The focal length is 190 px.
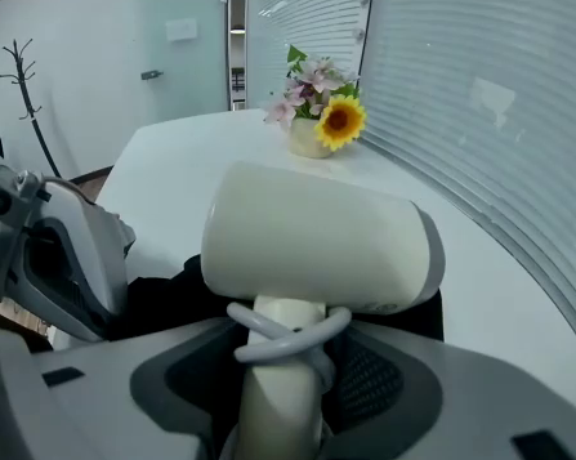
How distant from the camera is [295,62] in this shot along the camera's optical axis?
296 millimetres

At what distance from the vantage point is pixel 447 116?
272 millimetres

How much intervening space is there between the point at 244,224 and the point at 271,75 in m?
1.101

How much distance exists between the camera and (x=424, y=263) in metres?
0.085

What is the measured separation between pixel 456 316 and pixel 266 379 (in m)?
0.211

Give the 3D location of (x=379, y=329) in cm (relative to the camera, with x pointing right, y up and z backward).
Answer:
(4.0, -4.4, -7.5)

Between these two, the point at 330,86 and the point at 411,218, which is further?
the point at 330,86

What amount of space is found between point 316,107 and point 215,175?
0.708ft

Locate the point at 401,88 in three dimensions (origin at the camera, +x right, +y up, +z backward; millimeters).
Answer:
(254, 315, -334)

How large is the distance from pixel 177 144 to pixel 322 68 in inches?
14.80

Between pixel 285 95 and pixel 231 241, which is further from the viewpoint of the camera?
pixel 285 95

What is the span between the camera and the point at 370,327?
7.7cm

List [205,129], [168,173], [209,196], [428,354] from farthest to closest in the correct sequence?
1. [205,129]
2. [168,173]
3. [209,196]
4. [428,354]

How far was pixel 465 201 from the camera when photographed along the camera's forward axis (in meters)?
0.292

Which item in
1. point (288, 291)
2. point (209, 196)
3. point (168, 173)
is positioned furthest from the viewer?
point (168, 173)

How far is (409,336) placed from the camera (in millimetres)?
64

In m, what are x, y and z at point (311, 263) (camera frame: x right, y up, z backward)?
(0.009, -0.013, -0.076)

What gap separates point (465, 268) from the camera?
0.199 meters

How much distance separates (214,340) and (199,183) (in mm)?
285

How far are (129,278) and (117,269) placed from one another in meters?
0.103

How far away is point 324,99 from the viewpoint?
0.971ft

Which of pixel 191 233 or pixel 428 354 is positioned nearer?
pixel 428 354

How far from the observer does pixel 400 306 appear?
0.292ft
